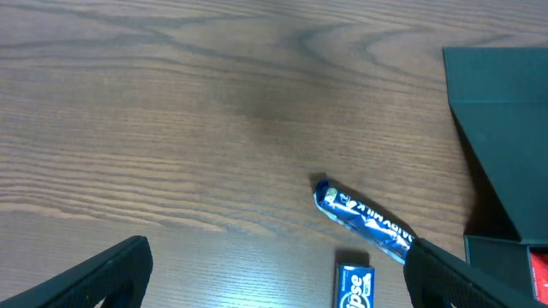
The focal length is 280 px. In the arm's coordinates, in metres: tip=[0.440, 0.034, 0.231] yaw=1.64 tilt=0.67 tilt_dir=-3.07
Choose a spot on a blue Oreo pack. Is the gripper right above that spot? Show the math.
Blue Oreo pack: pixel (354, 275)
Spot straight below the gripper: (274, 225)
Gap right in the picture: about 0.087 m
Gap up in the picture: about -0.050 m
Picture right, in the arm's axes = (cos(yaw), sin(yaw)) = (cos(1.64), sin(1.64)) = (-0.069, 0.998)
Picture up, in the arm's axes = (-sin(yaw), cos(yaw)) = (-0.998, -0.069)
Move = gap right * picture right + gap up * picture up = 0.087 * (-0.069, 0.998) + (-0.050) * (-0.998, -0.069) = (0.044, 0.090) m
Goal = tip + move = (0.440, 0.034) + (0.044, 0.090) = (0.484, 0.124) m
Distance to move = sqrt(0.044^2 + 0.090^2) = 0.100 m
Lined up (within 0.02 m)? 0.100 >= 0.02, so no
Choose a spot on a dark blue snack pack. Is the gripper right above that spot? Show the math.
Dark blue snack pack: pixel (354, 214)
Spot straight below the gripper: (274, 225)
Gap right in the picture: about 0.088 m
Gap up in the picture: about 0.014 m
Picture right, in the arm's axes = (cos(yaw), sin(yaw)) = (cos(1.64), sin(1.64)) = (-0.069, 0.998)
Picture up, in the arm's axes = (-sin(yaw), cos(yaw)) = (-0.998, -0.069)
Move = gap right * picture right + gap up * picture up = 0.088 * (-0.069, 0.998) + 0.014 * (-0.998, -0.069) = (-0.020, 0.087) m
Goal = tip + move = (0.440, 0.034) + (-0.020, 0.087) = (0.420, 0.121) m
Distance to move = sqrt((-0.020)^2 + 0.087^2) = 0.089 m
Lined up (within 0.02 m)? 0.089 >= 0.02, so no
